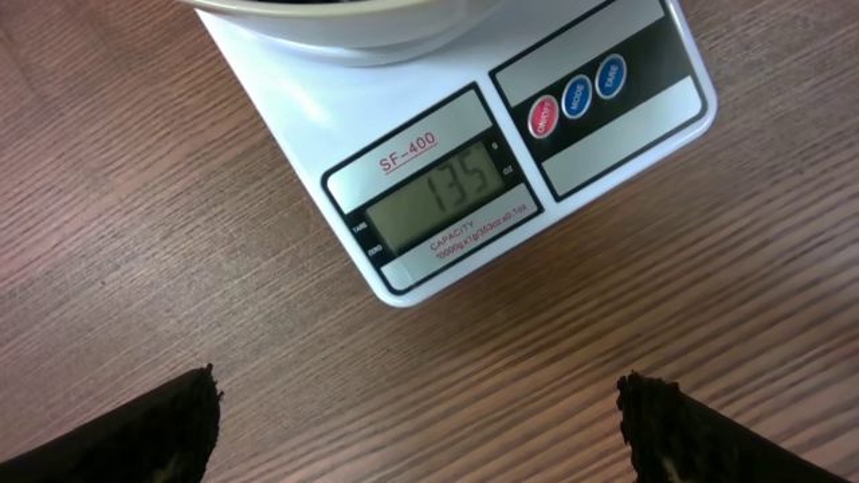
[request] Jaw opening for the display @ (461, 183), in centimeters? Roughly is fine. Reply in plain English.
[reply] My estimate is 2 cm.
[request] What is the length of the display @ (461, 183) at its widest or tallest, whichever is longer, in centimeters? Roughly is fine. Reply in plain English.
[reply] 5 cm or so.
